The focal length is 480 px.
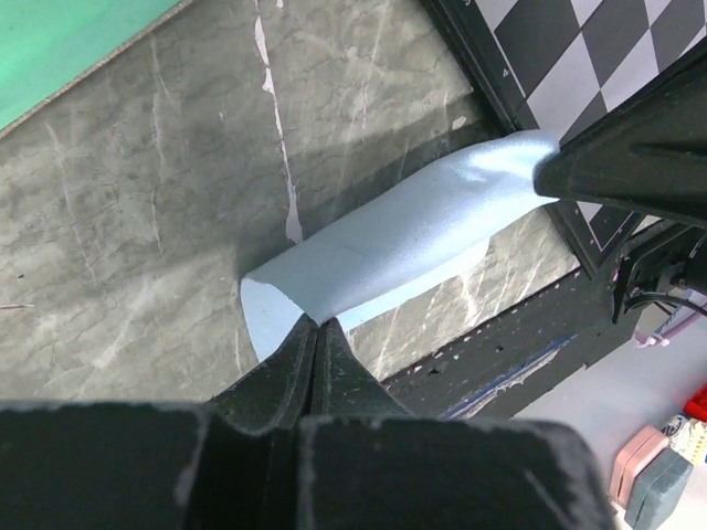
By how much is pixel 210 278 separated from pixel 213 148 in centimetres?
5.0

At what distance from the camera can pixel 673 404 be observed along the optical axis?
2.210 feet

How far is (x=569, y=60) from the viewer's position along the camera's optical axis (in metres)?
0.202

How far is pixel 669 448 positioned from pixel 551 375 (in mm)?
380

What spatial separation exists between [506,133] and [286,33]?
0.105 meters

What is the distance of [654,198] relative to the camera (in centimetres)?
17.5

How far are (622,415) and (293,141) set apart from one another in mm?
556

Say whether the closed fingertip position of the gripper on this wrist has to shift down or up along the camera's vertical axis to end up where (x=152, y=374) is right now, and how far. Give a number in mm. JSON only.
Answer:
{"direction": "down", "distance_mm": 25}

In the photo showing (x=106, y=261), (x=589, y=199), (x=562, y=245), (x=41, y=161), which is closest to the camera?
(x=41, y=161)

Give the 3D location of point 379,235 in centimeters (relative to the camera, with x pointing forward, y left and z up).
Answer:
(16.3, -0.9, 1.0)

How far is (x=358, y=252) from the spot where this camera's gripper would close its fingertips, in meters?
0.027

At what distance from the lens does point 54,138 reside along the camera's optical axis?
5.17 inches

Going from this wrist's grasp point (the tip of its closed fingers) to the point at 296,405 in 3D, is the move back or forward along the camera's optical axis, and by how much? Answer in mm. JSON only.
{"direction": "back", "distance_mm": 70}

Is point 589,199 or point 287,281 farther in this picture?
point 589,199

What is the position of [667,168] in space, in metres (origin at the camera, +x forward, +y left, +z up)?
(0.168, -0.109, 0.034)

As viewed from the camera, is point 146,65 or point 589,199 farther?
point 589,199

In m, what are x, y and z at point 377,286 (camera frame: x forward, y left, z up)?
(0.153, -0.007, -0.007)

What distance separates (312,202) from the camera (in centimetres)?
18.9

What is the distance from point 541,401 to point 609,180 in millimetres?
273

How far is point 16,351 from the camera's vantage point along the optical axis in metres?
0.152

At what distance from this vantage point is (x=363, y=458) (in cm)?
3.2

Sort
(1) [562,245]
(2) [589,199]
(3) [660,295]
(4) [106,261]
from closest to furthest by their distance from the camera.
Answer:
(4) [106,261], (2) [589,199], (1) [562,245], (3) [660,295]

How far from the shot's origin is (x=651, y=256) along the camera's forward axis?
1.213 ft

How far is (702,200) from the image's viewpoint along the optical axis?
16.8cm

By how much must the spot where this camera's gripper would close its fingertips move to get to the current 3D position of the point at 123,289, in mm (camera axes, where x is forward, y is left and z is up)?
(13, 70, 10)
